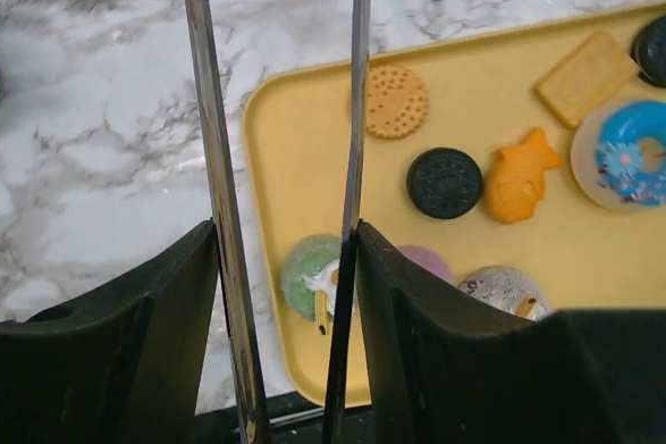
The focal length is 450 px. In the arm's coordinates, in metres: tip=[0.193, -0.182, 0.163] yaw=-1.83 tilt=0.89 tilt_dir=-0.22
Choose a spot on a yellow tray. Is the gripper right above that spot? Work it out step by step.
Yellow tray: at (593, 257)
Going straight down, the gripper lands at: (306, 207)
Error right in the image ≈ 0.188 m
Error up in the image ≈ -0.033 m
Image right, in the arm's axes = (cos(yaw), sin(yaw)) = (cos(-1.83), sin(-1.83)) = (-0.256, -0.967)
Image up, in the arm's axes = (-sin(yaw), cos(yaw)) = (0.967, -0.256)
Move = error right * image right + error up * image up = 0.188 * (-0.256, -0.967) + (-0.033) * (0.967, -0.256) = (-0.080, -0.173) m
Target = tip + move = (0.193, -0.182) + (-0.080, -0.173) = (0.113, -0.355) m
Length of the move = sqrt((-0.080)^2 + (-0.173)^2) = 0.191 m
Lined up (within 0.02 m)? 0.191 >= 0.02, so no
